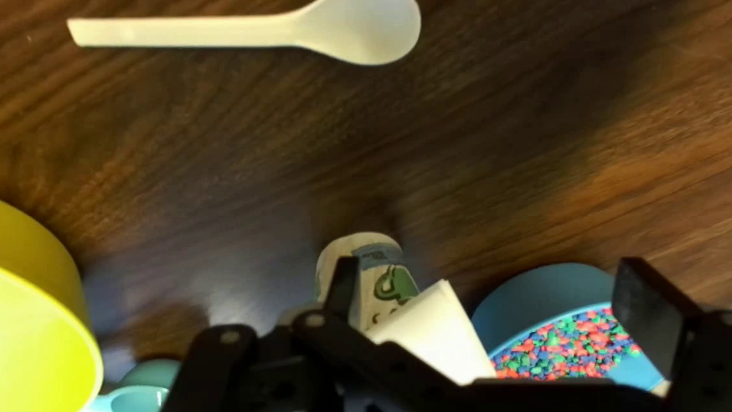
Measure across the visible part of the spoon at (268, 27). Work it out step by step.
True size: about 14.8 cm
Endpoints: (67, 27), (421, 27)
Size in the image = 421 - 67 = 354 px
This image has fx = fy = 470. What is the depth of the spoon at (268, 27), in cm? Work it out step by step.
Distance from the camera = focal length * true size / size in the image = 470 * 14.8 / 354 = 19.6 cm
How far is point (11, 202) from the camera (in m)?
0.24
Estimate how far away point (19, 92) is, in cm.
21.0
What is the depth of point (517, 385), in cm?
9.6
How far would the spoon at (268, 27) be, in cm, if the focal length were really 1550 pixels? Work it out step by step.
Distance from the camera = focal length * true size / size in the image = 1550 * 14.8 / 354 = 64.8 cm
